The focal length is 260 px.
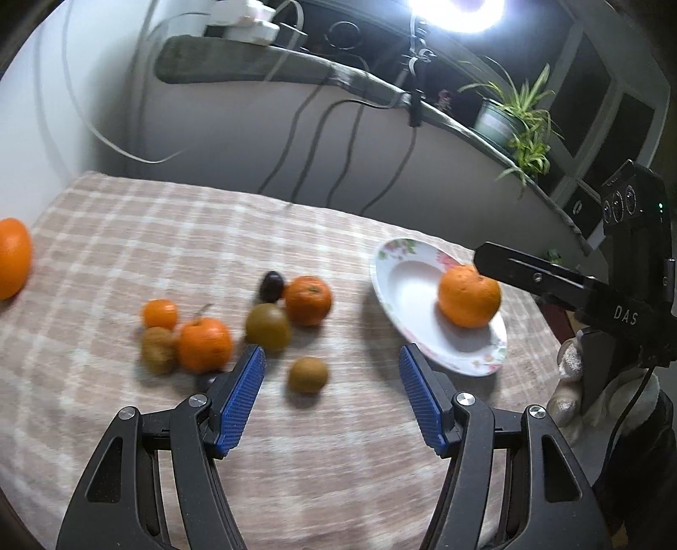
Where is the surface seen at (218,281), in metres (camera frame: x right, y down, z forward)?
(-0.096, 0.000, 0.202)

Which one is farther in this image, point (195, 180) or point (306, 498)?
point (195, 180)

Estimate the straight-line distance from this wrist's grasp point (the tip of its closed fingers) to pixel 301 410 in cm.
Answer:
5.9

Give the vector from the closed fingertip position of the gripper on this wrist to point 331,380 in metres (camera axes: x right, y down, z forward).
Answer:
(-0.001, 0.038, 0.050)

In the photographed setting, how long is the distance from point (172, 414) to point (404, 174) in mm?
509

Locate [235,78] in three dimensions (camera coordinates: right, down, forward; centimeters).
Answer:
(-15.0, -30.8, 28.7)

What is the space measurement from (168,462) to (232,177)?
0.44 m

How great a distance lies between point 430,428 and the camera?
6.9cm

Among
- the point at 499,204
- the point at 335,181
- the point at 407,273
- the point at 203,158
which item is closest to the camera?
the point at 407,273

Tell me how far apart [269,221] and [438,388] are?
25.3cm

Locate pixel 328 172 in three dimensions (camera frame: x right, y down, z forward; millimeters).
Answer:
(-9, -197, 445)

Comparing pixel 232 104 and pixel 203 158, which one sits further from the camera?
pixel 203 158

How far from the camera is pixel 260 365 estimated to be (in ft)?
0.37

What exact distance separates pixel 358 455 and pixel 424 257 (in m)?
0.23

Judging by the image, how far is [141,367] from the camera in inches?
5.08

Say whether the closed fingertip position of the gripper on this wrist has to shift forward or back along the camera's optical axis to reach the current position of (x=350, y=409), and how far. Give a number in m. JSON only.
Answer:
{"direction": "forward", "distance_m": 0.037}

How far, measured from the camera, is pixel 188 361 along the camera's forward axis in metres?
0.13

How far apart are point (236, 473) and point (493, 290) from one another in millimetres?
272

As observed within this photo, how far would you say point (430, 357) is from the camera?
0.18 metres

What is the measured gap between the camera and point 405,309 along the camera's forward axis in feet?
0.83

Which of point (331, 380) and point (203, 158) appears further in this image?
point (203, 158)

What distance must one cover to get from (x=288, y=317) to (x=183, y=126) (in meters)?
0.38

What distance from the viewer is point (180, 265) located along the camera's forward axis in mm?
197

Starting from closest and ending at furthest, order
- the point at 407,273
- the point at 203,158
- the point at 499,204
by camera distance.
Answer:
the point at 407,273 → the point at 203,158 → the point at 499,204

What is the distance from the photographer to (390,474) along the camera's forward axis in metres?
0.14

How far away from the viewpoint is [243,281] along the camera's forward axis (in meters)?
0.21

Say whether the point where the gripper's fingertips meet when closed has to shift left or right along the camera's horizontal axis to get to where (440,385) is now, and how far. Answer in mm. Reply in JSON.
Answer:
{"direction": "right", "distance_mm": 39}
